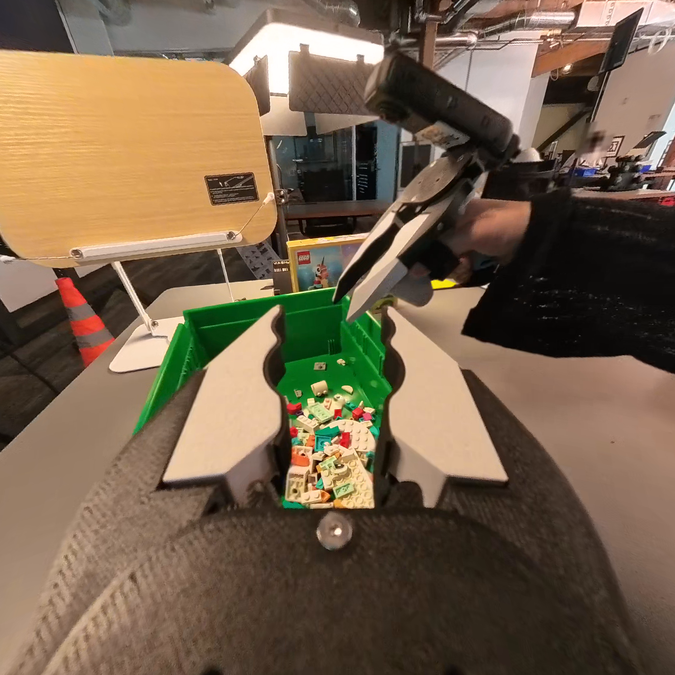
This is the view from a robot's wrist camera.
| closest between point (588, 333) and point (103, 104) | Point (588, 333). |
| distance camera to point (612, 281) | 211 millimeters. |
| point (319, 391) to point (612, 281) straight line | 286 millimeters. |
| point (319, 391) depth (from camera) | 346 millimeters. |
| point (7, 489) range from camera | 266 millimeters. |
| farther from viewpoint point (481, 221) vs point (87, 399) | Point (87, 399). |
